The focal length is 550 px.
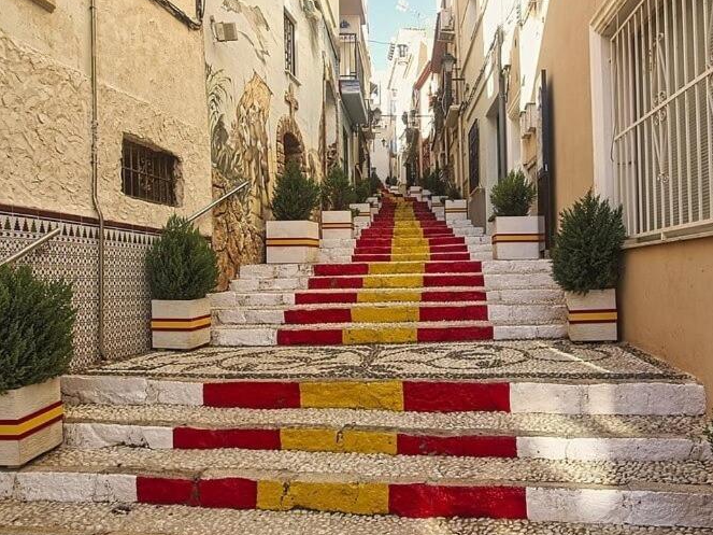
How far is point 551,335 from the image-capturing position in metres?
4.65

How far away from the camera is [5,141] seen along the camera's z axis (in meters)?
3.43

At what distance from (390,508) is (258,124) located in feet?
19.1

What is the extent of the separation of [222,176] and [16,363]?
3620 mm

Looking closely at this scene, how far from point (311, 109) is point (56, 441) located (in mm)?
8346

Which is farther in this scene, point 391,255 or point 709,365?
point 391,255

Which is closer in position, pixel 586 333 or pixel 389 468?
pixel 389 468

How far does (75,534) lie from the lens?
8.30 feet

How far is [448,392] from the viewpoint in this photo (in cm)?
314

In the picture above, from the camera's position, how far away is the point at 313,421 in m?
3.09

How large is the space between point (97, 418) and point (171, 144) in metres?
2.68

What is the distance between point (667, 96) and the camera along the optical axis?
3426mm

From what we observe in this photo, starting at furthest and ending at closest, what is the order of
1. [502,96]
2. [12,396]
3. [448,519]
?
[502,96] → [12,396] → [448,519]

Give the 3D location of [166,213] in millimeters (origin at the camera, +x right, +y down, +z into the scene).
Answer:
(-1710, -485, 5182)

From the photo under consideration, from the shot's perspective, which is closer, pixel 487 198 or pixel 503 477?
pixel 503 477

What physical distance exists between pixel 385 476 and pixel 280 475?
514 millimetres

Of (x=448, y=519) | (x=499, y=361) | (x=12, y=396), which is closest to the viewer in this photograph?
(x=448, y=519)

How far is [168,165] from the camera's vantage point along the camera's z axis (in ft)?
17.4

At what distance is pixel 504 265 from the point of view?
20.2 ft

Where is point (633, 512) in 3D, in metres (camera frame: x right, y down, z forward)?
(1.20, 1.06, 2.23)

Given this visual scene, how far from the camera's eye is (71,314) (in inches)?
126

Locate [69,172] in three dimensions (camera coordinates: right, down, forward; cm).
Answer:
(-194, -64, 396)

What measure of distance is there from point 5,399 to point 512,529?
2.53 meters
